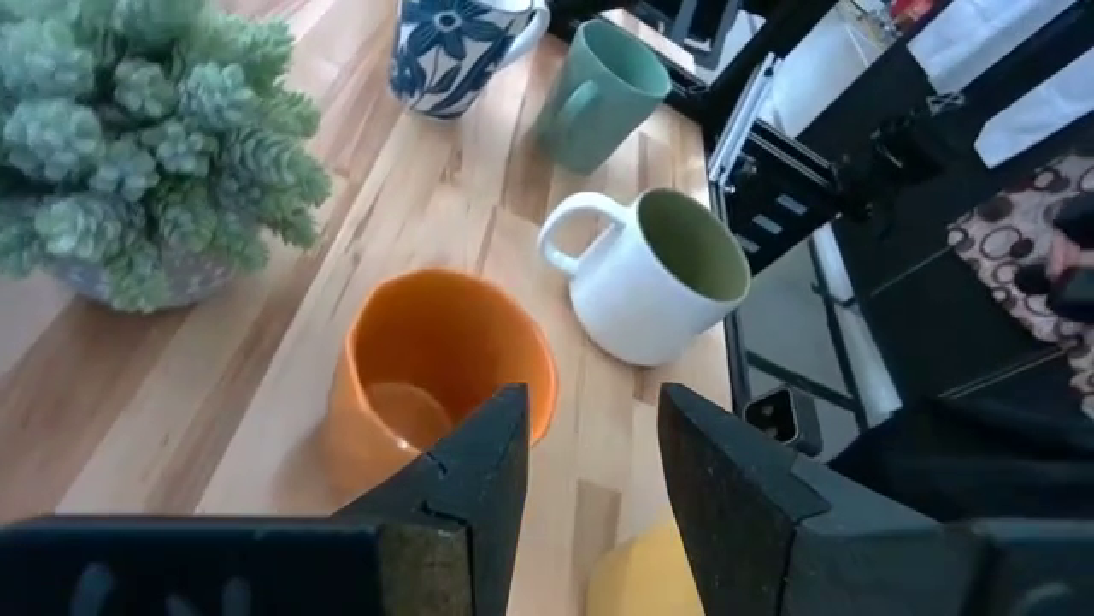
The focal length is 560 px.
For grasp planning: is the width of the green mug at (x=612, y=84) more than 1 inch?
Yes.
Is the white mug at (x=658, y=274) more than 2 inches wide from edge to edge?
Yes.
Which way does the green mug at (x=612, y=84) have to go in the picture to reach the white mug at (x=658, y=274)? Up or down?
Down.
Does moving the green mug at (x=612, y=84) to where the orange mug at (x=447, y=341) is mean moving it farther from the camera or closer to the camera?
Closer.
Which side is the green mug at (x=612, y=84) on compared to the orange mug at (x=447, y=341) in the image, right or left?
Right.
